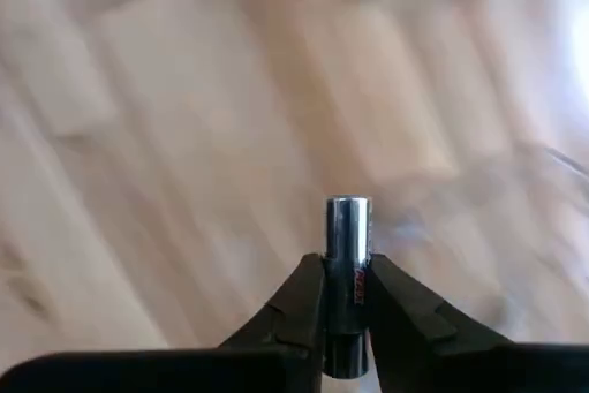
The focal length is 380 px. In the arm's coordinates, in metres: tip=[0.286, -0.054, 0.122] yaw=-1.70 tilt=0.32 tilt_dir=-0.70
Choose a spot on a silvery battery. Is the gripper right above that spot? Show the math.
Silvery battery: pixel (348, 248)
Spot straight below the gripper: (290, 217)
Offset right in the image ≈ -0.003 m
Offset up in the image ≈ 0.010 m (as if seen from straight overhead; perspective puts the point's pixel below the landing spot)
Image right, in the arm's axes = (cos(yaw), sin(yaw)) = (cos(-1.70), sin(-1.70)) = (-0.129, -0.992)
Image up, in the arm's axes = (-sin(yaw), cos(yaw)) = (0.992, -0.129)
Move = offset right * image right + offset up * image up = -0.003 * (-0.129, -0.992) + 0.010 * (0.992, -0.129) = (0.010, 0.002) m
New position = tip + move = (0.286, -0.054) + (0.010, 0.002) = (0.296, -0.052) m
Length of the move = sqrt(0.010^2 + 0.002^2) = 0.010 m
Lined up (within 0.02 m)? 0.010 < 0.02, so yes
